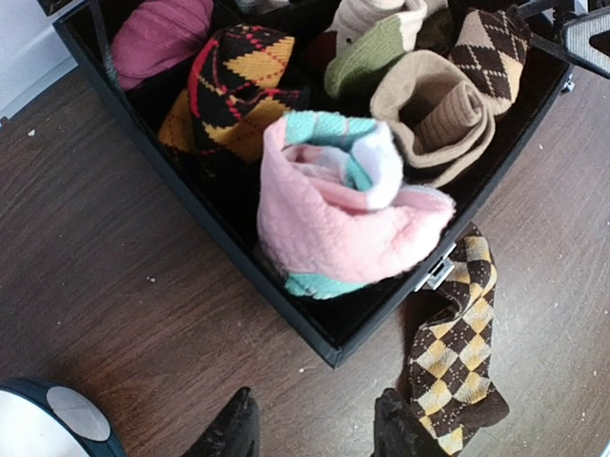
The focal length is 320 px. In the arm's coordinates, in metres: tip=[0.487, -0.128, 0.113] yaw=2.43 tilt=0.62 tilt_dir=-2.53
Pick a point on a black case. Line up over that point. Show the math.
Black case: at (335, 326)
Going straight down, the gripper lands at: (287, 350)
Offset right in the picture ~ 0.014 m
Offset up in the picture ~ 0.022 m
Picture right, in the arm's axes = (cos(yaw), sin(yaw)) = (cos(2.43), sin(2.43)) = (-0.757, 0.653)
Picture up, in the arm's axes = (-sin(yaw), cos(yaw)) = (-0.653, -0.757)
Move = offset right * picture right + offset up * picture up = 0.014 * (-0.757, 0.653) + 0.022 * (-0.653, -0.757) = (-0.025, -0.008) m
Goal = tip + move = (0.487, -0.128) + (-0.025, -0.008) = (0.462, -0.136) m
Distance to move = sqrt((-0.025)**2 + (-0.008)**2) = 0.026 m
Lined up already (within 0.02 m)? 0.026 >= 0.02, so no
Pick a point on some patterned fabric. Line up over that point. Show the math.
Patterned fabric: at (456, 399)
Going straight down, the gripper lands at: (287, 350)
Offset right in the picture ~ 0.121 m
Offset up in the picture ~ -0.046 m
Picture right, in the arm's axes = (cos(yaw), sin(yaw)) = (cos(2.43), sin(2.43)) = (-0.757, 0.653)
Picture up, in the arm's axes = (-sin(yaw), cos(yaw)) = (-0.653, -0.757)
Move = offset right * picture right + offset up * picture up = 0.121 * (-0.757, 0.653) + (-0.046) * (-0.653, -0.757) = (-0.062, 0.114) m
Goal = tip + move = (0.487, -0.128) + (-0.062, 0.114) = (0.425, -0.014) m
Distance to move = sqrt((-0.062)**2 + 0.114**2) = 0.130 m
Lined up already (within 0.02 m)? 0.130 >= 0.02, so no
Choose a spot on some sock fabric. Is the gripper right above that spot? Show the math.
Sock fabric: at (490, 51)
Going straight down, the gripper lands at: (287, 350)
Offset right in the picture ~ 0.125 m
Offset up in the picture ~ 0.192 m
Picture right, in the arm's axes = (cos(yaw), sin(yaw)) = (cos(2.43), sin(2.43)) = (-0.757, 0.653)
Picture up, in the arm's axes = (-sin(yaw), cos(yaw)) = (-0.653, -0.757)
Move = offset right * picture right + offset up * picture up = 0.125 * (-0.757, 0.653) + 0.192 * (-0.653, -0.757) = (-0.220, -0.064) m
Goal = tip + move = (0.487, -0.128) + (-0.220, -0.064) = (0.267, -0.192) m
Distance to move = sqrt((-0.220)**2 + (-0.064)**2) = 0.229 m
Lined up (within 0.02 m)? 0.229 >= 0.02, so no
